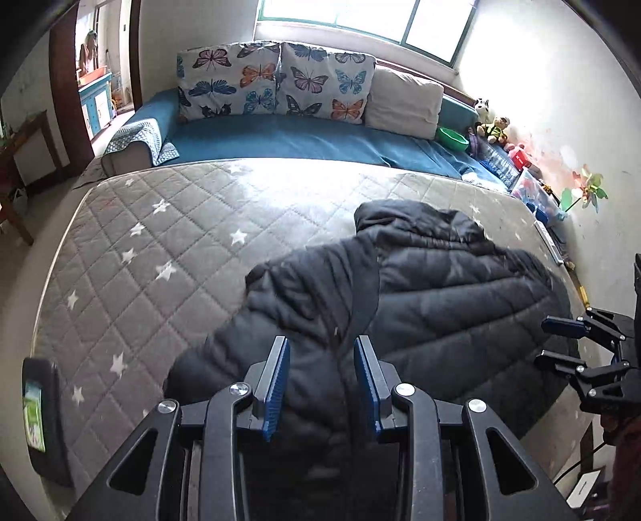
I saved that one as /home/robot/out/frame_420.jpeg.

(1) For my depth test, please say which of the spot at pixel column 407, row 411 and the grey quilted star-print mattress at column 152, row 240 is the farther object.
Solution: The grey quilted star-print mattress at column 152, row 240.
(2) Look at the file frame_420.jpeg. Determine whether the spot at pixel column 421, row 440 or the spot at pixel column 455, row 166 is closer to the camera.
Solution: The spot at pixel column 421, row 440.
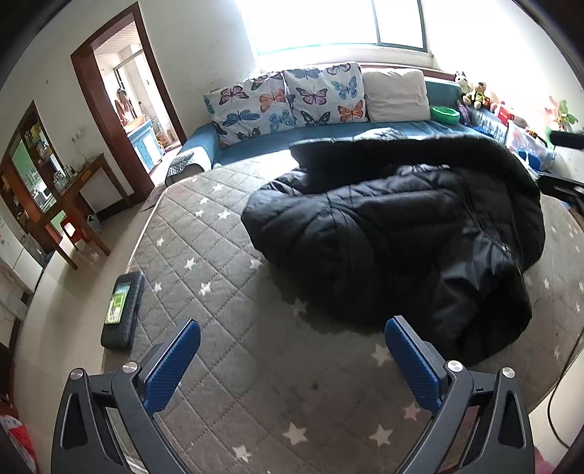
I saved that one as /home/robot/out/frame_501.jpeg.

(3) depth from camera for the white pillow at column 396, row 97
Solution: About 120.1 centimetres.
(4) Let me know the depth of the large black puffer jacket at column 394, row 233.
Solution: About 21.9 centimetres.
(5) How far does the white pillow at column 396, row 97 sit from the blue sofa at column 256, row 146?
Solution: About 107.8 centimetres.
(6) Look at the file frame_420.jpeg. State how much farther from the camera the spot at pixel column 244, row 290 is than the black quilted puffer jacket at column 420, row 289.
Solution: About 5.7 centimetres.
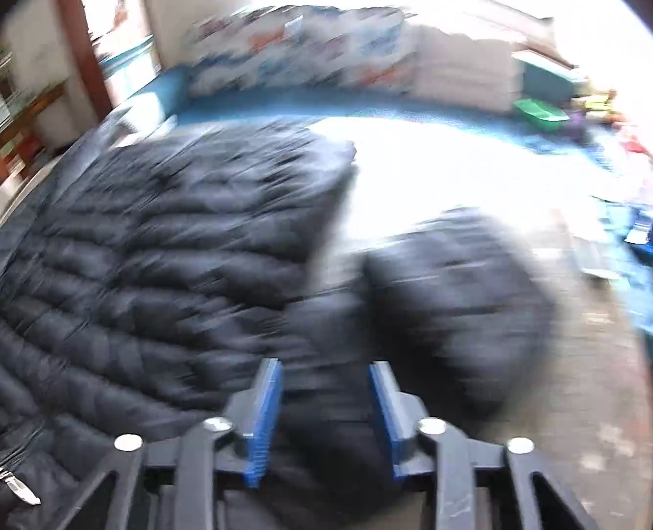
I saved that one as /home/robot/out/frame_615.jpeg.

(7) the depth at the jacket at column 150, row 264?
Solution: About 19.2 centimetres.
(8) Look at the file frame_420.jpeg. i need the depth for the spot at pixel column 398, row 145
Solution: About 154.7 centimetres.
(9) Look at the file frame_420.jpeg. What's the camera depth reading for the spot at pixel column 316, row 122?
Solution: About 141.3 centimetres.
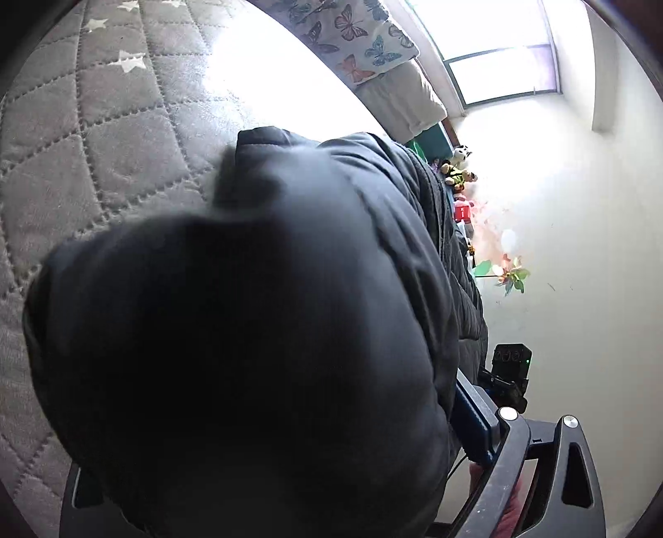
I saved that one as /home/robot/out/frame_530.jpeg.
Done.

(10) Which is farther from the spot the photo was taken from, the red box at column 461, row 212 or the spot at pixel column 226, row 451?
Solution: The red box at column 461, row 212.
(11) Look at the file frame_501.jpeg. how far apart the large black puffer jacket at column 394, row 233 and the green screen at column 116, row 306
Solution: About 46.6 centimetres.
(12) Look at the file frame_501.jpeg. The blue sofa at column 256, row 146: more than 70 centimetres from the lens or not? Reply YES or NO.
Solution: YES.
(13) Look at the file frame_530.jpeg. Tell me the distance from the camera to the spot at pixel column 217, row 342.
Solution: About 7.7 centimetres.
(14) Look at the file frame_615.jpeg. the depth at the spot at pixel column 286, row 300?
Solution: About 19.0 centimetres.
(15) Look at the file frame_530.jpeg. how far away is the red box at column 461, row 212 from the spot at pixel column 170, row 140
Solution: About 341.1 centimetres.
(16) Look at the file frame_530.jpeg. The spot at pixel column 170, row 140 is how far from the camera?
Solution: About 11.9 centimetres.
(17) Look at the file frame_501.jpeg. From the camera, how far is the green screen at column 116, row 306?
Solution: About 31.7 centimetres.
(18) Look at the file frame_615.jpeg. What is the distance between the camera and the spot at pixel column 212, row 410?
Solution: About 14.3 centimetres.
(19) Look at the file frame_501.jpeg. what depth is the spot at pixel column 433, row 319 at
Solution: About 17.9 centimetres.
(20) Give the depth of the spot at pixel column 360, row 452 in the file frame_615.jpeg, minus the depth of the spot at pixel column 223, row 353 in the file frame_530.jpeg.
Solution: 5.9 centimetres.
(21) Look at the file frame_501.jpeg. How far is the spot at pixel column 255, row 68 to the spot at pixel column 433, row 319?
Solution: About 177.6 centimetres.
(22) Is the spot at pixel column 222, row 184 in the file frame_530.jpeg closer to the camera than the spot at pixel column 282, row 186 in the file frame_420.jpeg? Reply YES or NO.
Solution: YES.
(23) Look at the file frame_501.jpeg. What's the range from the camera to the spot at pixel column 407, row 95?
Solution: About 118.1 centimetres.
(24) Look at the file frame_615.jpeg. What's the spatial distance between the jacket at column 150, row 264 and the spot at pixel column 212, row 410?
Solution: About 11.6 centimetres.
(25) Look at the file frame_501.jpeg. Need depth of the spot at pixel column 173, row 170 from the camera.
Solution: About 99.6 centimetres.
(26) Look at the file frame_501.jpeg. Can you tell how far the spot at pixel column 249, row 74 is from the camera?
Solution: About 122.1 centimetres.
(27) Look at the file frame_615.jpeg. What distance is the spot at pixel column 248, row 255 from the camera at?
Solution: About 19.4 centimetres.
